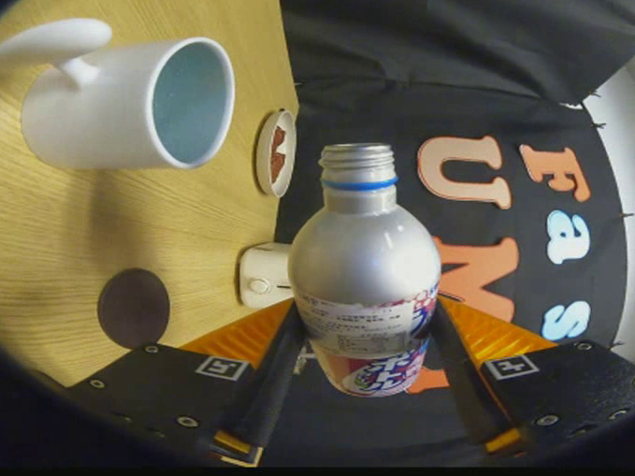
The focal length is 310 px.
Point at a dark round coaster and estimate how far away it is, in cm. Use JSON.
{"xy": [133, 301], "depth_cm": 17.7}
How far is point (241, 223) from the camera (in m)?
0.47
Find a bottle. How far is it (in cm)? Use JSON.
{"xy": [366, 266], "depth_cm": 10.2}
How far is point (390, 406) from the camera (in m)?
0.64
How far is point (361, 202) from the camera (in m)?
0.11
